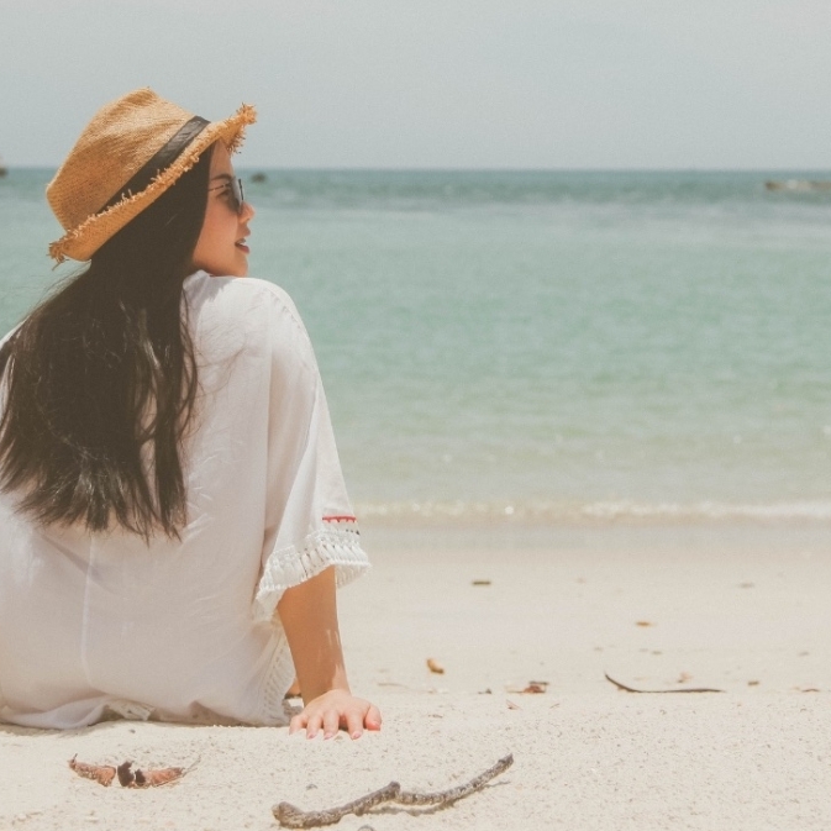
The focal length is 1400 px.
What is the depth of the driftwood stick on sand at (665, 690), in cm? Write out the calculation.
Edge pixels: (604, 677), (720, 692)
Real size: about 34.4 cm
Size in the image = sqrt((720 - 604)^2 + (692 - 677)^2) = 117 px
Distance from the camera = focal length * real size / size in the image = 1400 * 34.4 / 117 = 411.6 cm
